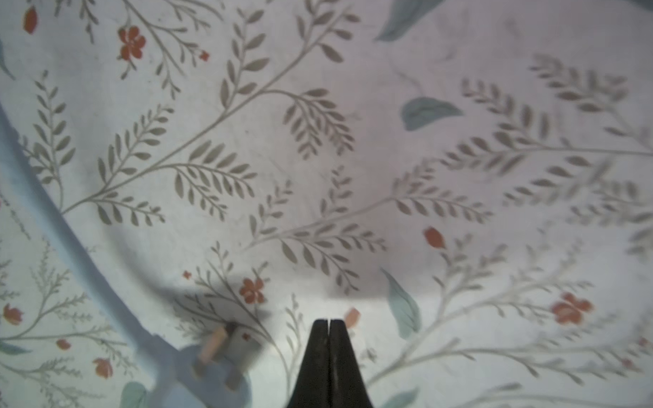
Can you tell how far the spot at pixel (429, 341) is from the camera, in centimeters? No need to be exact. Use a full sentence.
The depth of the spot at pixel (429, 341) is 11 cm.
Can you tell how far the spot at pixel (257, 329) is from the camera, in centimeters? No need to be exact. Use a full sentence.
The depth of the spot at pixel (257, 329) is 12 cm.
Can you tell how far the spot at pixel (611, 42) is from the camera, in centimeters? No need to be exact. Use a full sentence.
The depth of the spot at pixel (611, 42) is 8 cm.
